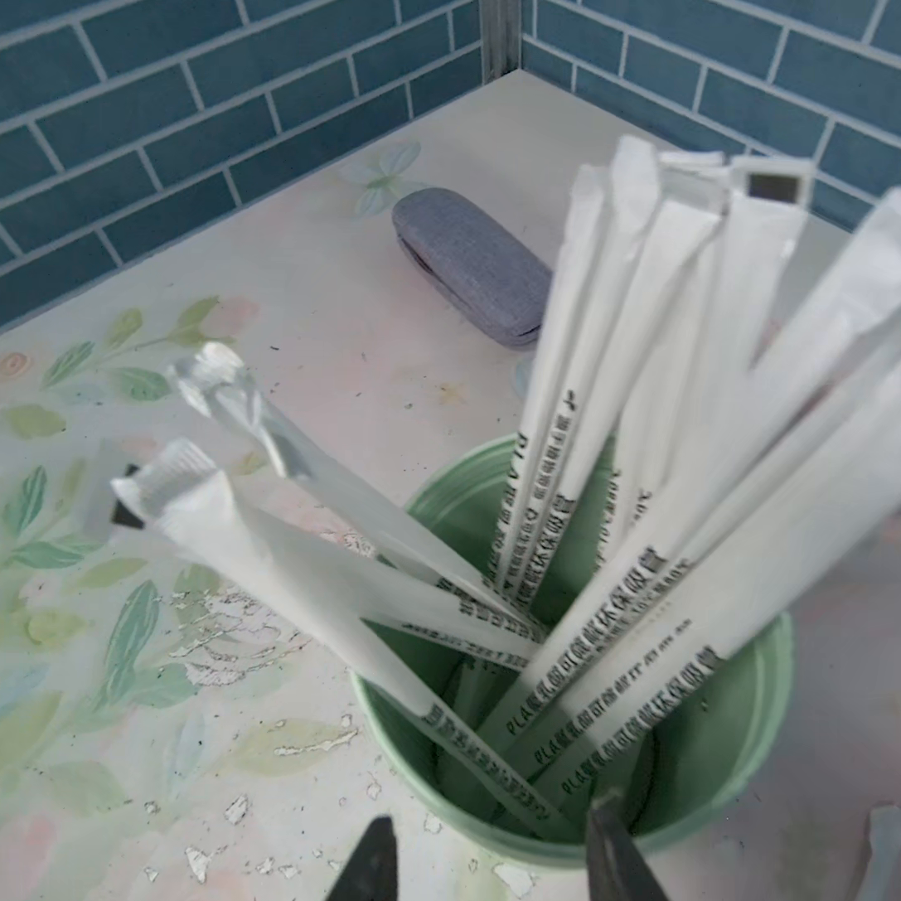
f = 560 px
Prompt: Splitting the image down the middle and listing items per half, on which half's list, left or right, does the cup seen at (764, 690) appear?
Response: right

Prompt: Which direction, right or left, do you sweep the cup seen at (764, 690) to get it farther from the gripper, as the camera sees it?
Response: right

